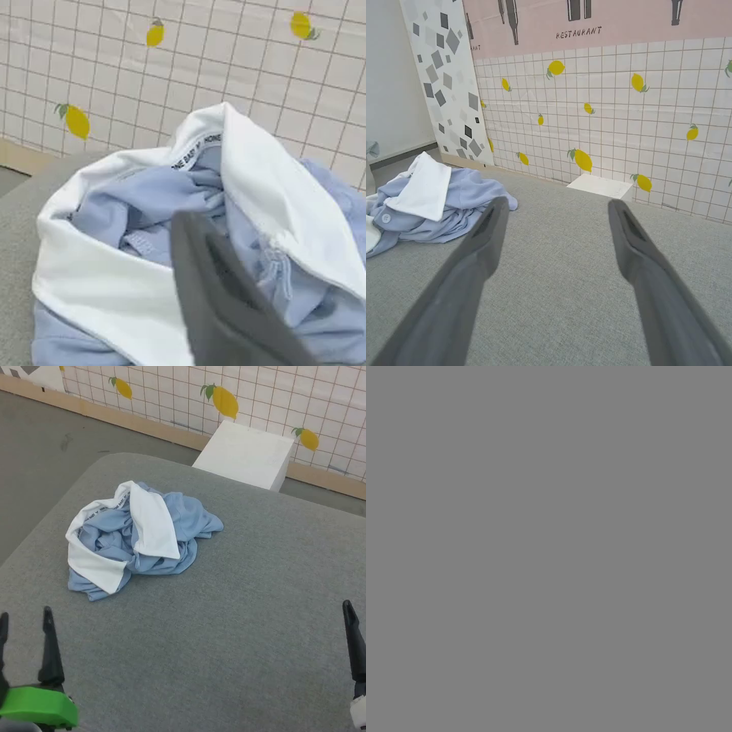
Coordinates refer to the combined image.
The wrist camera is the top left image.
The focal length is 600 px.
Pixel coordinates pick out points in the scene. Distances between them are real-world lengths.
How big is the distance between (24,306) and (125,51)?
0.831 metres

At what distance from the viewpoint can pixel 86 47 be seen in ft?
3.766

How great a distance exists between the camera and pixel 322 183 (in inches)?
16.32

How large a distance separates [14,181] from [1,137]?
10.8 centimetres

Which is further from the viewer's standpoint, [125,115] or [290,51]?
[125,115]

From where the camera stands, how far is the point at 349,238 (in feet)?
1.167

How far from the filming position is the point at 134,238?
0.357 meters

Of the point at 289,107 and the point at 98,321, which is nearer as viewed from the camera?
the point at 98,321

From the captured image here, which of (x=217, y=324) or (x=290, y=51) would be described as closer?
(x=217, y=324)

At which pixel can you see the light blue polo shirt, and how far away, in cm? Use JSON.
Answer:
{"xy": [334, 297], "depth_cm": 35.4}

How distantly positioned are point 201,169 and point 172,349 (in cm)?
12.2

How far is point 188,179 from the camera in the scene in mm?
381

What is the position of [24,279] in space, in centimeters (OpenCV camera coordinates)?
(-10.4, 6.4, 38.7)

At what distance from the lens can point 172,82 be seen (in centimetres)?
112.2

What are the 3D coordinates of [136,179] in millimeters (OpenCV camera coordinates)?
(-29, -3, 371)

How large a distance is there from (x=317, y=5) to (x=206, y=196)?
2.330 ft

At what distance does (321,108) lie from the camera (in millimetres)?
1061

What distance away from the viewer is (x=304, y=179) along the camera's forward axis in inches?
14.96
